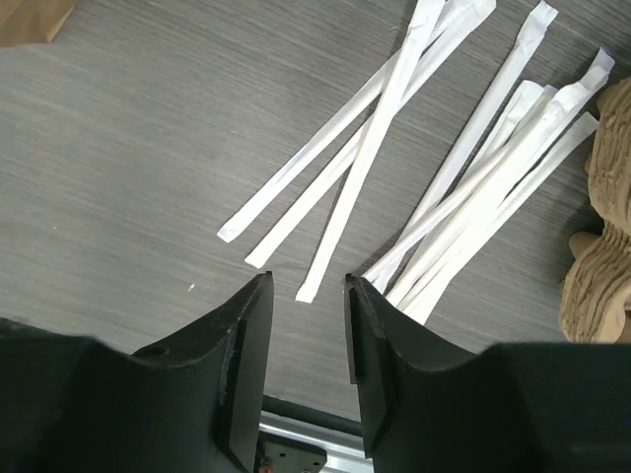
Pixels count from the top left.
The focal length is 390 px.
How far away from the viewer does pixel (96, 23) sit in m?
0.230
Find the depth of pixel (254, 250). Measure in m.
0.304
Is the distance from the camera to pixel (51, 68) smaller than the distance from the camera to pixel (525, 181)?
yes
In three-dimensional space, how far apart are pixel (195, 144) and pixel (51, 68) in m?
0.097
